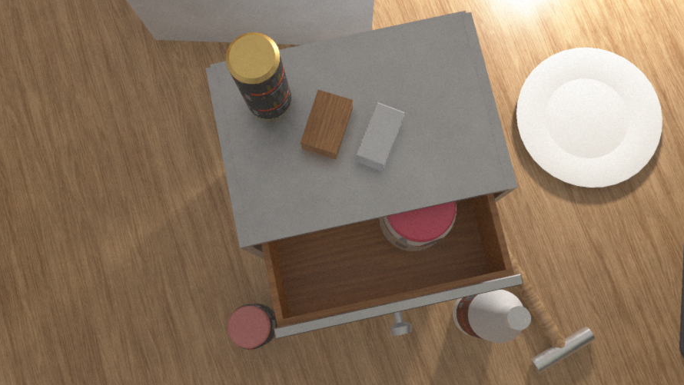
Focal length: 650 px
Operator: Out of the bottle located at (491, 316) and the hammer located at (549, 326), which one is the farther away?
1. the hammer
2. the bottle
Robot: 1
Operator: Give the 3D distance separating the can located at (259, 74) and the plate located at (589, 117).
1. 45 cm
2. 75 cm
Robot: 2
Operator: Measure the bottle located at (491, 316) to point (16, 76), straight line.
1. 95 cm
2. 225 cm
3. 348 cm
4. 146 cm
Robot: 1
Operator: What distance is point (16, 76) from the camera at?
1. 121 cm
2. 237 cm
Robot: 1
Operator: Would the can located at (259, 74) be more than 100 cm from the camera in this shot?
1. No
2. Yes
Robot: 1
